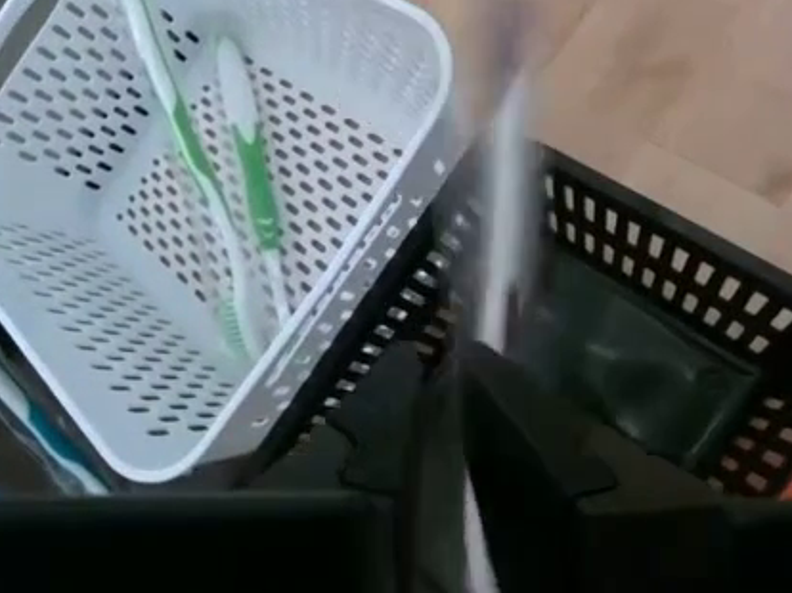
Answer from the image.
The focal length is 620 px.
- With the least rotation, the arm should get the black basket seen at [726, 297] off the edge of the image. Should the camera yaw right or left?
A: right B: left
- B
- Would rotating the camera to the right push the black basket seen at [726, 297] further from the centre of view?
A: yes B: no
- B
